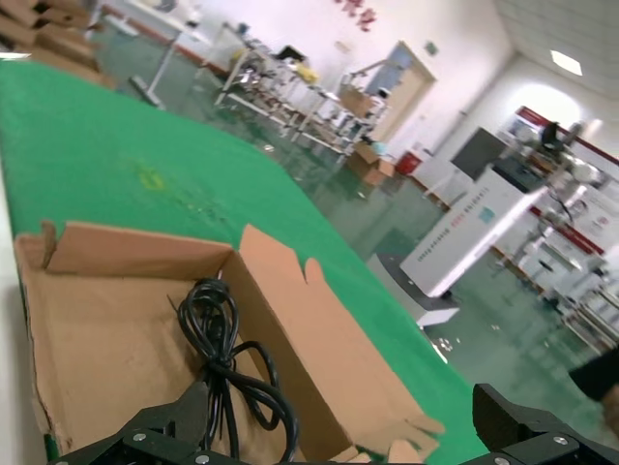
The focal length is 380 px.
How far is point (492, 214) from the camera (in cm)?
219.4
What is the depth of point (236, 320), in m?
0.37
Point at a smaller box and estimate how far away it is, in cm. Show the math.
Position in the image: (364, 162)
Endpoints: (353, 153), (384, 178)
Span in pixels = √((384 − 353)² + (178 − 153)²) = 40 px
Real span ≈ 59.5 cm
Distance from the camera = focal length × real span ÷ span in pixels = 380 × 59.5 ÷ 40 = 565.2 cm
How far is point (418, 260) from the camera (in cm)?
244.2
